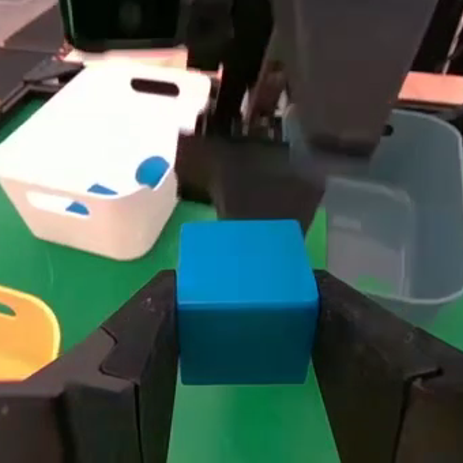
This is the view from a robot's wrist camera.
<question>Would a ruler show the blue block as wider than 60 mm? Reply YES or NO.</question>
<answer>NO</answer>
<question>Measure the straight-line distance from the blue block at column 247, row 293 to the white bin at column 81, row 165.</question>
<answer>379 mm</answer>
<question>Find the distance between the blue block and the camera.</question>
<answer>91 mm</answer>
